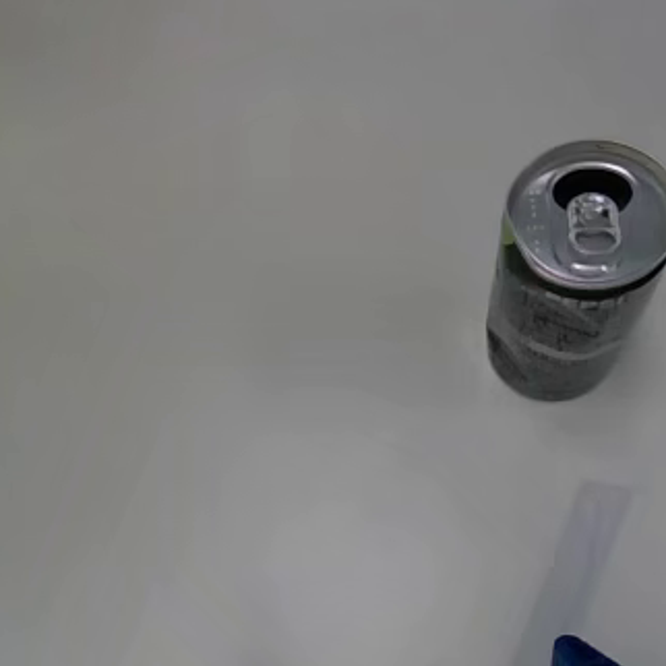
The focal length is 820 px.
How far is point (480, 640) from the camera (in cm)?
31.5
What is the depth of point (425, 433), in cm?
34.6
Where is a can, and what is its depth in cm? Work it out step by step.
Position in the image: (578, 253)
Edges: (500, 232), (644, 304)
Size in pixels = sqrt((644 - 500)^2 + (304 - 232)^2) = 161 px
Real size: about 5.2 cm
Distance from the camera = focal length * real size / size in pixels = 820 * 5.2 / 161 = 26.5 cm
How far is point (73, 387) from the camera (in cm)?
39.0
